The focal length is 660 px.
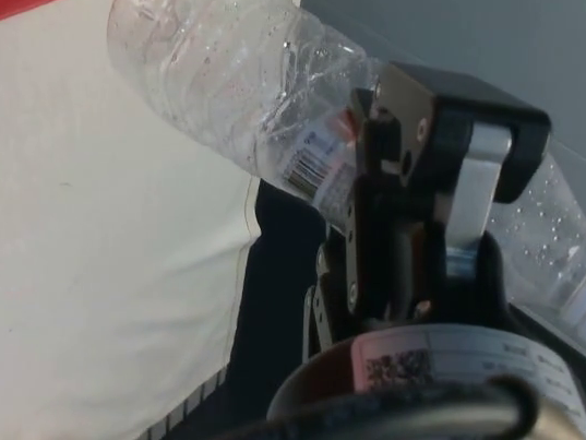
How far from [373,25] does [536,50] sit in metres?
0.349

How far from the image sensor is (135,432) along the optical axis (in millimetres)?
1016

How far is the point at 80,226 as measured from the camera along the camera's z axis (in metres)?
0.602

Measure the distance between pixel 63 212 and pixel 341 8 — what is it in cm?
95.9

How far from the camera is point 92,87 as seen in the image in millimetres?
512

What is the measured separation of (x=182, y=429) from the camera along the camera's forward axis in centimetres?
117.1

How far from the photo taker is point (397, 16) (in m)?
1.284

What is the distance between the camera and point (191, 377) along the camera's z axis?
1065 millimetres

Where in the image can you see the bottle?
[241,81]

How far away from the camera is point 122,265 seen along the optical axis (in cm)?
69.9

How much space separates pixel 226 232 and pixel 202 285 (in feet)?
0.313

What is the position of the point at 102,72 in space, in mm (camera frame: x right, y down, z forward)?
(-146, -113, 511)

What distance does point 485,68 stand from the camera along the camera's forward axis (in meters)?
1.205

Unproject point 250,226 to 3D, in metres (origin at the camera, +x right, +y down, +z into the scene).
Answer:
(-0.056, 0.009, 0.867)

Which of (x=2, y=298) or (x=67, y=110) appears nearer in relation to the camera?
(x=67, y=110)

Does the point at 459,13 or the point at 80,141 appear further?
the point at 459,13

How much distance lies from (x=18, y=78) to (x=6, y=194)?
0.100m

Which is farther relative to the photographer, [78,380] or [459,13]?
[459,13]
